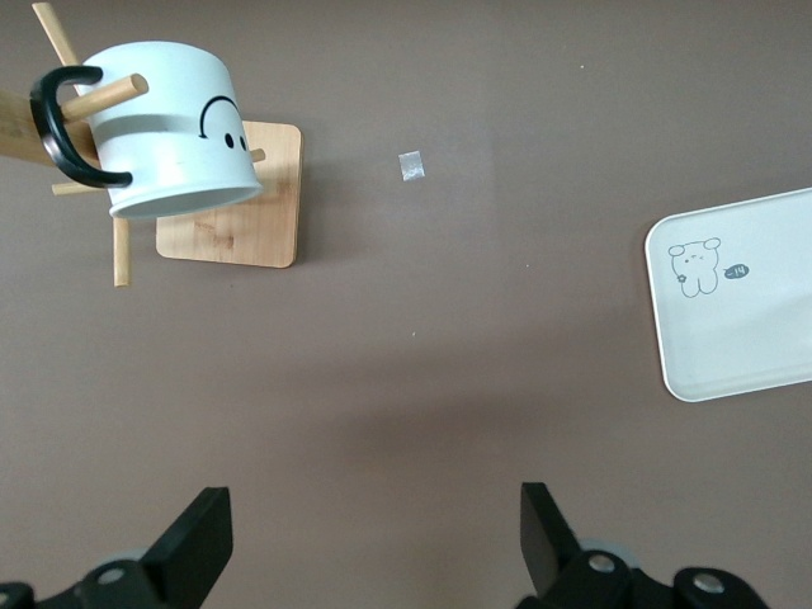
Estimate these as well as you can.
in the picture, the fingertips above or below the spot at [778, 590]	above
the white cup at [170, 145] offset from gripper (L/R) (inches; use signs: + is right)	-5.0
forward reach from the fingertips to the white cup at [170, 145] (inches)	5.0
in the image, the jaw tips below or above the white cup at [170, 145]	below
